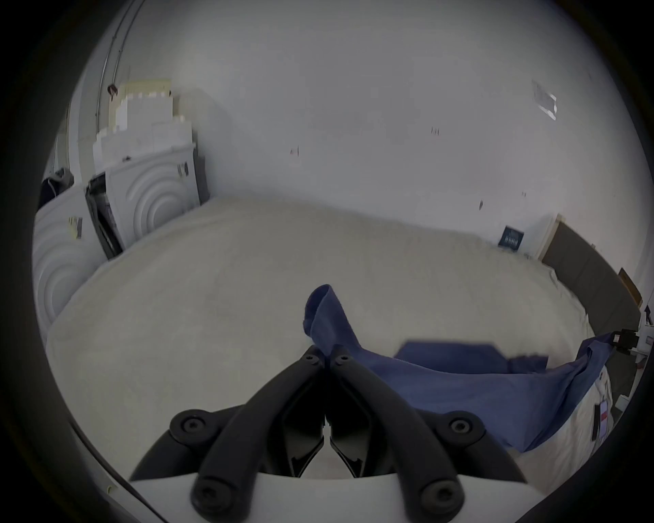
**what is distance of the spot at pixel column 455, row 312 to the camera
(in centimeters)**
about 39.9 centimeters

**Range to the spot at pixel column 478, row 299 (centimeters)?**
about 43.8 centimeters

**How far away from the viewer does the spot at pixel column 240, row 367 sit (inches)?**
about 10.5 inches

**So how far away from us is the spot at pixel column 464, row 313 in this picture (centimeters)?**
about 39.6 centimeters

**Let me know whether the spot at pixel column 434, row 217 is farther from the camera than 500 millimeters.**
yep

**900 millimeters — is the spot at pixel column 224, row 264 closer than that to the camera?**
yep

